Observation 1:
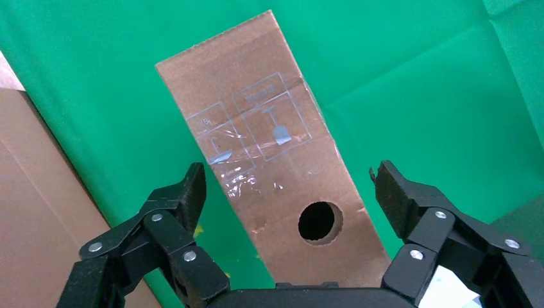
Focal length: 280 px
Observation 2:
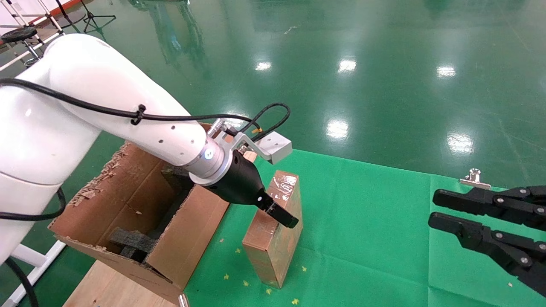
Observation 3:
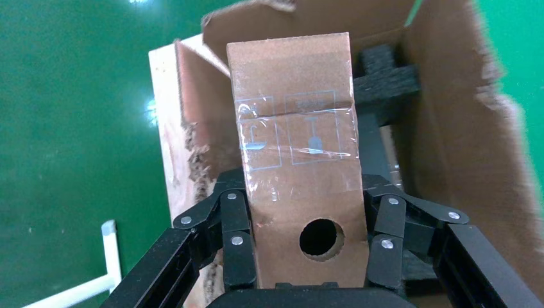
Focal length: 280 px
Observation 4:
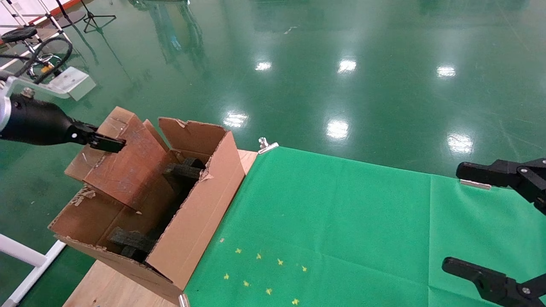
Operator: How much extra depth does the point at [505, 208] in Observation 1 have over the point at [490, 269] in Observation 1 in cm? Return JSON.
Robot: {"estimate_cm": 29.7}
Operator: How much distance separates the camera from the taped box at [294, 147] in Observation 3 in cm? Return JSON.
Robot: {"estimate_cm": 12.6}
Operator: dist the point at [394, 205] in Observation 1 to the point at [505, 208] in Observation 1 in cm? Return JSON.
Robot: {"estimate_cm": 37.6}
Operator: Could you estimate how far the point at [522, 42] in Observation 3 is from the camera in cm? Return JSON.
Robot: {"estimate_cm": 37.8}
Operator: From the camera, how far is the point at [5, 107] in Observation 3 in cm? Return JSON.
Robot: {"estimate_cm": 138.2}
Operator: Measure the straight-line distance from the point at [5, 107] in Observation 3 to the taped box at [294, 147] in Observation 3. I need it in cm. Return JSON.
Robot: {"estimate_cm": 185.5}
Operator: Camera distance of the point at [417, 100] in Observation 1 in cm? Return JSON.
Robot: {"estimate_cm": 34.4}
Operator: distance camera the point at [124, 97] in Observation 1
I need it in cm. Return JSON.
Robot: {"estimate_cm": 30.6}
